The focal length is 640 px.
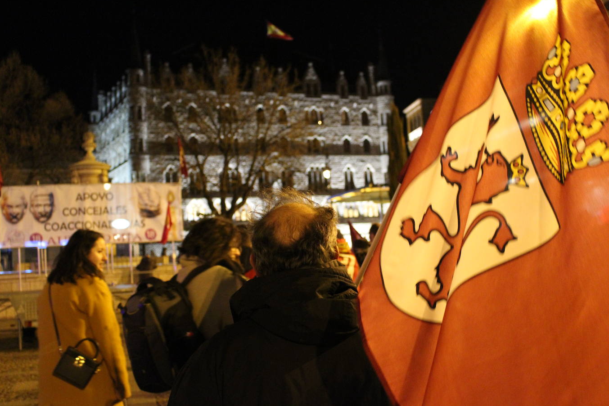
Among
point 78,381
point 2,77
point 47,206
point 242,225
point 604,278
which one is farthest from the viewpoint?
point 2,77

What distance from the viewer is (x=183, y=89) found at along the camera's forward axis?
29045mm

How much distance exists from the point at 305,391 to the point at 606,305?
0.80 metres

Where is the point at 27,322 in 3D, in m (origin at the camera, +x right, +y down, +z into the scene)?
(-4.53, 1.95, 10.43)

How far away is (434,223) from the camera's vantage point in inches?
61.2

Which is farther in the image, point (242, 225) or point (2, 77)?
point (2, 77)

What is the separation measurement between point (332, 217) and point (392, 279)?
0.46 meters

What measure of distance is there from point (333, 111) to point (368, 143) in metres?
4.79

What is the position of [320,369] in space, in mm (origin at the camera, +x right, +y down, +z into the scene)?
(44, 449, 1713)

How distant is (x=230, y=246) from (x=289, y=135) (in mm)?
24736

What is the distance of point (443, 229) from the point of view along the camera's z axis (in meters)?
1.55

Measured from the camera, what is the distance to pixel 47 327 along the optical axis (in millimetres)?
3625

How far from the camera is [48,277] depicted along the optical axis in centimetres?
366

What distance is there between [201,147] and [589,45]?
5202 centimetres

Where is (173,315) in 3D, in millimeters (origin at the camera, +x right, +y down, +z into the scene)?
(-613, 526, 2968)

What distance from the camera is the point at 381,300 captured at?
157cm

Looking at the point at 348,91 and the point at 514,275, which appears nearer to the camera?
the point at 514,275

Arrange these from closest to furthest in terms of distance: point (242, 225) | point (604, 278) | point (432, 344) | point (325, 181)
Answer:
1. point (604, 278)
2. point (432, 344)
3. point (242, 225)
4. point (325, 181)

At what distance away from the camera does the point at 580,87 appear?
1.40 metres

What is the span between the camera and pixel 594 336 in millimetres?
1254

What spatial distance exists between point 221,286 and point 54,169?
28.7m

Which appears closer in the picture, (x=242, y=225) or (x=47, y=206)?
(x=242, y=225)

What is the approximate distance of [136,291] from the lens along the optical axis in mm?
3111
